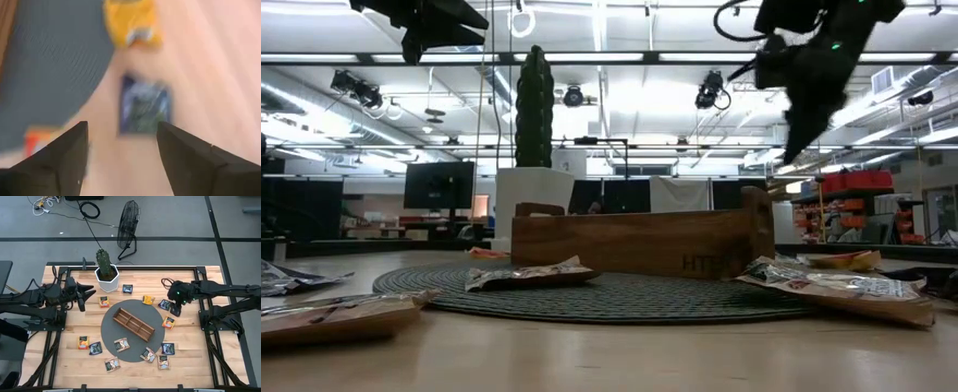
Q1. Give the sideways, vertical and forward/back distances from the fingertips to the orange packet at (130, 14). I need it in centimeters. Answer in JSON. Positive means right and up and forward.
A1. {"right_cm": 1.9, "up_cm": 6.5, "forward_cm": 16.1}

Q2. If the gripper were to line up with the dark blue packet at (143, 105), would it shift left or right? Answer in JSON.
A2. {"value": "right"}

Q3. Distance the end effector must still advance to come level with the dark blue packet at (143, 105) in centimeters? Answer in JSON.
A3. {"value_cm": 12.3}

